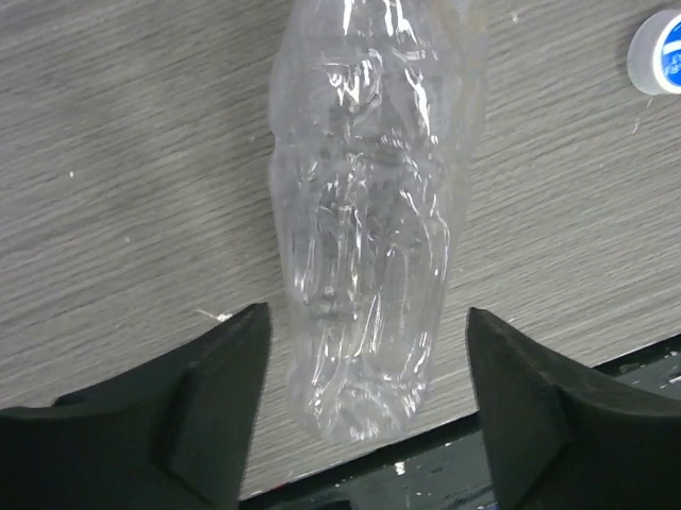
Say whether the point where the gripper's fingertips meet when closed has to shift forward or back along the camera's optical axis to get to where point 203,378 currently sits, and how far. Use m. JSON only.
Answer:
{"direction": "back", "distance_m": 0.057}

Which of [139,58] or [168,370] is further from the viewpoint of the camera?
[139,58]

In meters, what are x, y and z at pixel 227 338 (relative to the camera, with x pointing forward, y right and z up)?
(0.111, -0.027, -0.020)

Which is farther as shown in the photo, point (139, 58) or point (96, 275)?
point (96, 275)

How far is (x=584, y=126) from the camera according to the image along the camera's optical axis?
18.2 centimetres

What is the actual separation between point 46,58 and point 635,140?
227mm

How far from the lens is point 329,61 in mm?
161

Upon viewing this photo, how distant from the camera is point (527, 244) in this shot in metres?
0.201

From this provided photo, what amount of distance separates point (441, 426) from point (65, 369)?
0.180m

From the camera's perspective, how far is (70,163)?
0.176 m

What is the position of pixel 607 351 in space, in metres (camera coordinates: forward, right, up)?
(0.226, 0.137, -0.050)

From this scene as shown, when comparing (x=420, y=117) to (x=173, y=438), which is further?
(x=420, y=117)

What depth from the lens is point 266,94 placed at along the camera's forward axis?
17.1 cm

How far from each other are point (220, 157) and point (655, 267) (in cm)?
20.4

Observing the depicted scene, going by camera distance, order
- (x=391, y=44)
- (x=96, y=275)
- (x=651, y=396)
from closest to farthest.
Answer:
(x=651, y=396)
(x=391, y=44)
(x=96, y=275)

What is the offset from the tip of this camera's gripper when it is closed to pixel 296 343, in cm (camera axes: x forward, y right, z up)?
(6.2, -2.8, -2.2)

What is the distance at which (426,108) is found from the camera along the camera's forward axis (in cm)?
17.1

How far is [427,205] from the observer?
7.36 inches

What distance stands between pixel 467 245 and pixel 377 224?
4.4 centimetres

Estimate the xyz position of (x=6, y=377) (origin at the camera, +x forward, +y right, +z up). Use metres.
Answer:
(0.207, -0.143, -0.053)

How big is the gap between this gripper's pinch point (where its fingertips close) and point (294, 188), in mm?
58

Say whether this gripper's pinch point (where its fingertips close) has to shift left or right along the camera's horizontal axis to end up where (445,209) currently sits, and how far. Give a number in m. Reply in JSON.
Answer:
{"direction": "right", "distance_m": 0.036}

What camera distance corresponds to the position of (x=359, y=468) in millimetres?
244

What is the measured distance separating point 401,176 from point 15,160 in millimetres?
142

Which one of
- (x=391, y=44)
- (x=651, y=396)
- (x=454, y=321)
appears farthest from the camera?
(x=454, y=321)

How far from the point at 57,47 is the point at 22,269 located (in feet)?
0.284

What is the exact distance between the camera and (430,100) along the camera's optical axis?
170mm
